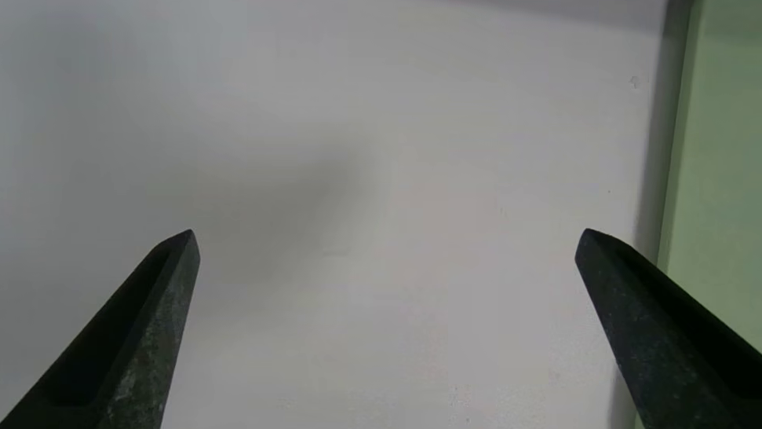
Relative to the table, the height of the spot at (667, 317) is 15 centimeters.
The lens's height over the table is 24 centimeters.
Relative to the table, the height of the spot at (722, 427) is 17 centimeters.
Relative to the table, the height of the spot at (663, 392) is 15 centimeters.
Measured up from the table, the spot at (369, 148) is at 0 centimeters.
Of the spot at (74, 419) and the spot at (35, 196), the spot at (74, 419) is higher.
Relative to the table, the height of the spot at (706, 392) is 16 centimeters.
